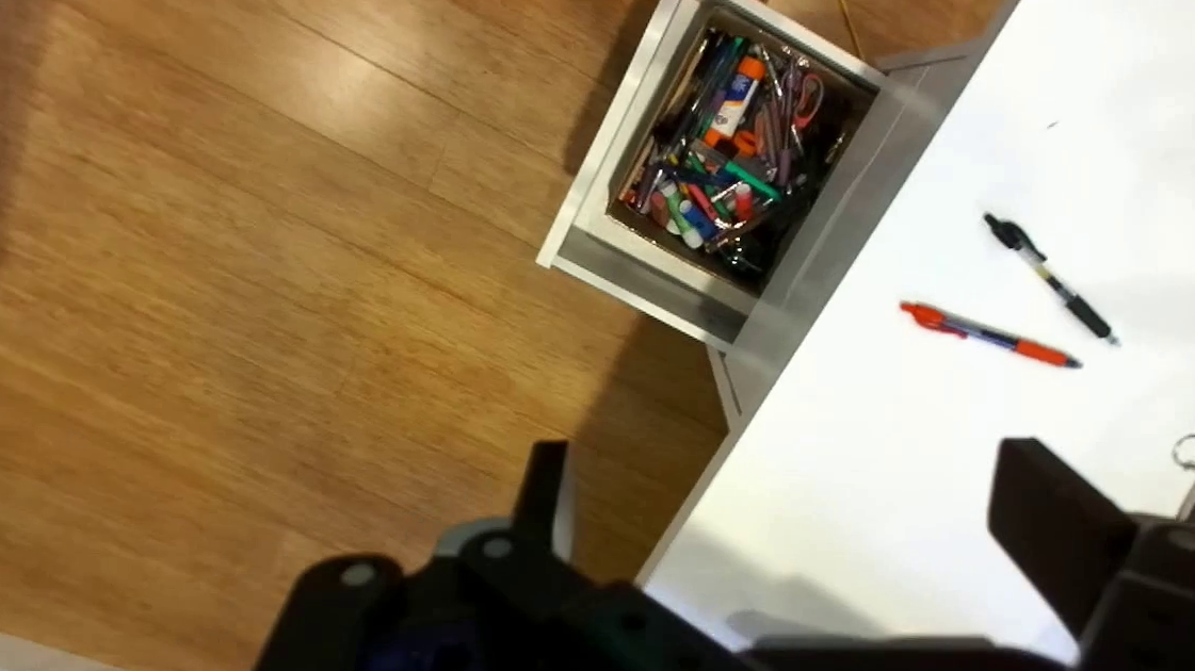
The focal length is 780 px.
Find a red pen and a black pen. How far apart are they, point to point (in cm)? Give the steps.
Red pen: pixel (930, 315), depth ≈ 54.9 cm
Black pen: pixel (1005, 230), depth ≈ 52.9 cm
Difference across the image ≈ 7.1 cm
Depth difference = 54.9 - 52.9 = 2.0 cm
Straight-line distance = sqrt(difference across the image^2 + depth difference^2) = sqrt(7.1^2 + 2.0^2) = 7.4 cm
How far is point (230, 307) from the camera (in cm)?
130.0
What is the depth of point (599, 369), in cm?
133.9
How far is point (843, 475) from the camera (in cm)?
60.0
